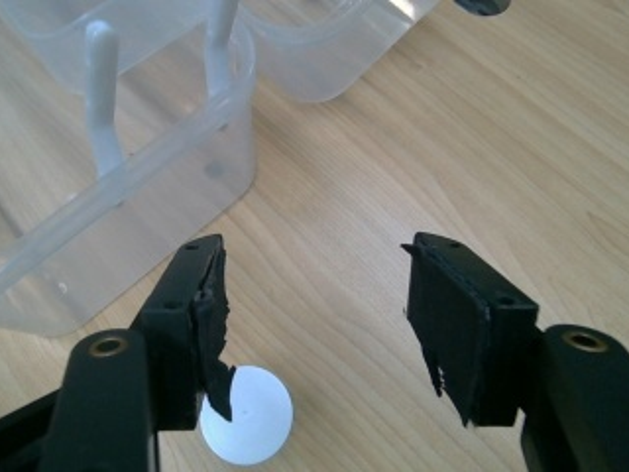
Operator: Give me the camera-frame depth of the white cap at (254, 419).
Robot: The estimated depth of the white cap at (254, 419) from the camera is 7.0 in.
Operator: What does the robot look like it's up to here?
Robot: It seems to be reaching down with its open gripper, perhaps to pick up the round white object on the table.
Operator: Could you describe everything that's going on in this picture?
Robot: Two black gripper fingers with ragged inner pads are held open over a light wood-grain surface. A round white disc-like object lies near the left finger, and clear plastic containers, one with a pale handle, sit toward the upper left. Part of a dark object also peeks in at the top edge.
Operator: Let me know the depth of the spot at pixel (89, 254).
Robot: In camera coordinates, the spot at pixel (89, 254) has a depth of 7.5 in.
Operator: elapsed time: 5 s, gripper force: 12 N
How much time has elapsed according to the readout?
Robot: The elapsed time is 5 s.
